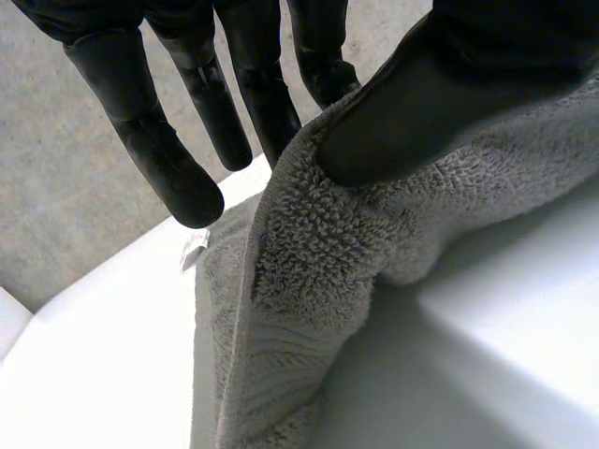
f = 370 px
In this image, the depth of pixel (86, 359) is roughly 36.2 cm.
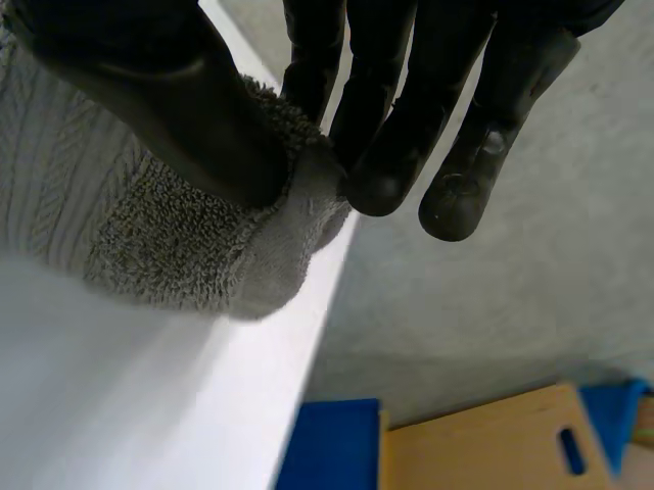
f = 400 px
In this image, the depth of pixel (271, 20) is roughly 62.0 cm.
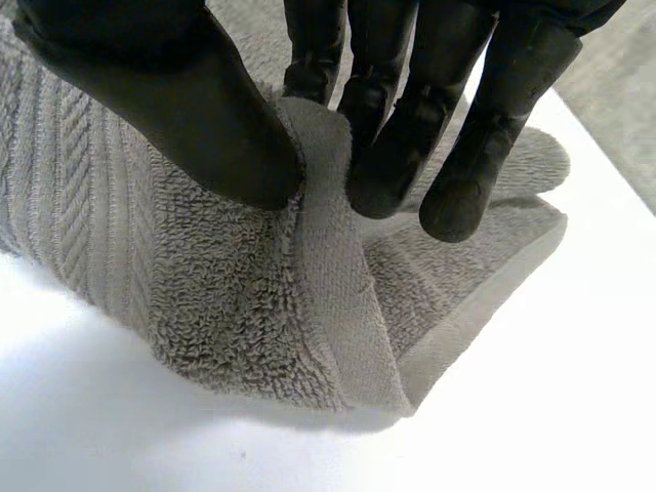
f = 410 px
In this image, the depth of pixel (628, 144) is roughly 53.9 cm.
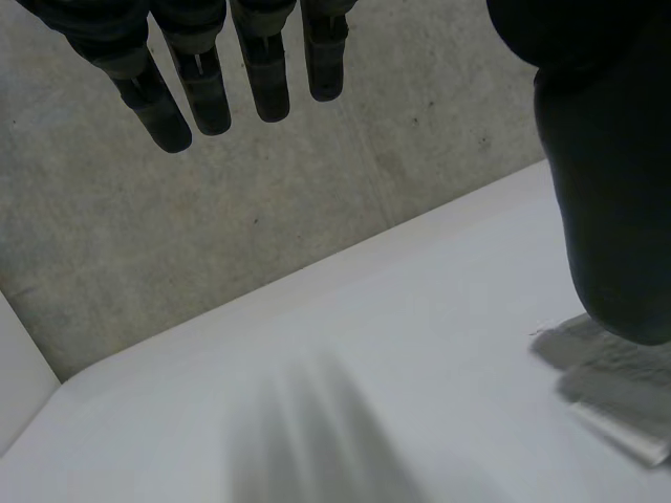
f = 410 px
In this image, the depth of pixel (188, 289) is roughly 63.1 cm.
